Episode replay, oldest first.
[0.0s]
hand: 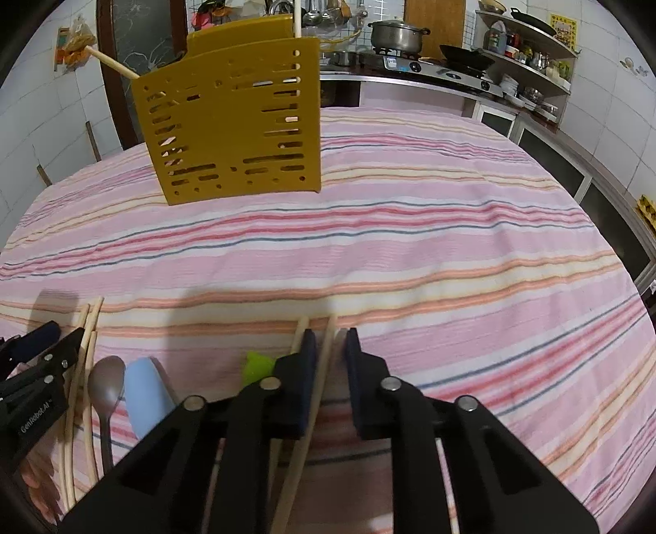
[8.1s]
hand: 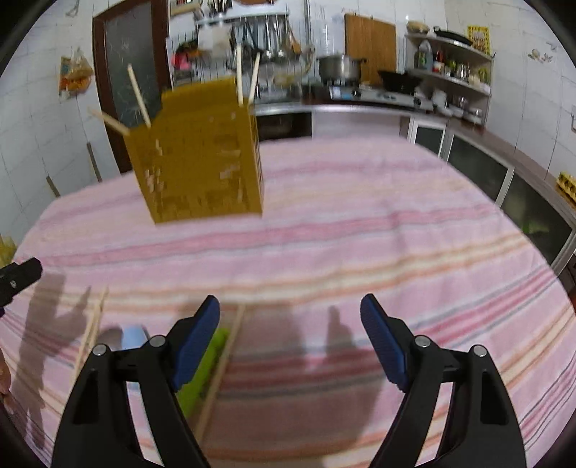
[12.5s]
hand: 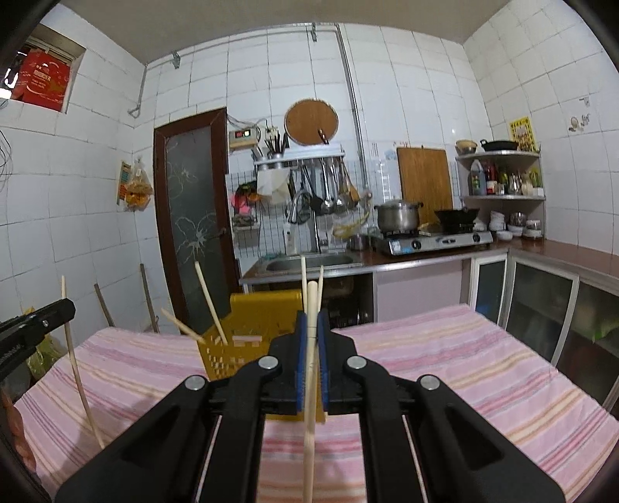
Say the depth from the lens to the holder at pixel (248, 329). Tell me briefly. Looks like 329 millimetres.
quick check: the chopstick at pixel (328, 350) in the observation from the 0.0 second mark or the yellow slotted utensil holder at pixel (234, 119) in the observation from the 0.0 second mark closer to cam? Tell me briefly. The chopstick is closer.
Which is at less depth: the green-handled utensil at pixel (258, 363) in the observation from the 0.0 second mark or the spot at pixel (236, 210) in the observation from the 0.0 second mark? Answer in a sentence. The green-handled utensil at pixel (258, 363) in the observation from the 0.0 second mark is closer.
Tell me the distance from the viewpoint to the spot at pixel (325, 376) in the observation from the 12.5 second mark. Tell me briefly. Depth: 72 millimetres.
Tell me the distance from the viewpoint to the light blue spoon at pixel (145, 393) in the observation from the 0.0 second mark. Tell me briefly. 92 millimetres from the camera.
